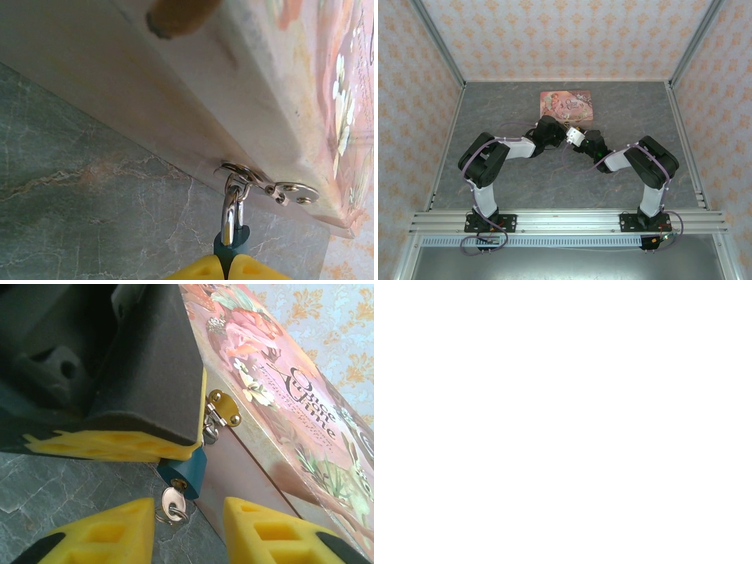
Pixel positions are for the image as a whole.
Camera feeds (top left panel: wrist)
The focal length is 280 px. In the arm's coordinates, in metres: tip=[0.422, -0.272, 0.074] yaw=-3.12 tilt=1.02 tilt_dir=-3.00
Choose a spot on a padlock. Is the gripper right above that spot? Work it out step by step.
Padlock: pixel (236, 242)
Spot straight below the gripper: (113, 224)
Gap right in the image ≈ 0.004 m
Gap up in the image ≈ 0.010 m (as if seen from straight overhead; perspective puts the point's pixel below the landing spot)
Image right, in the arm's axes = (cos(yaw), sin(yaw)) = (cos(-3.12), sin(-3.12)) = (-1.000, -0.022)
Image up, in the arm's axes = (-sin(yaw), cos(yaw)) = (0.022, -1.000)
Move = gap right * image right + gap up * image up = 0.004 * (-1.000, -0.022) + 0.010 * (0.022, -1.000) = (-0.004, -0.010) m
Target = tip + move = (0.422, -0.272) + (-0.004, -0.010) = (0.418, -0.282) m
Distance to move = sqrt((-0.004)^2 + (-0.010)^2) = 0.011 m
Lined up (within 0.02 m)? 0.011 < 0.02, so yes
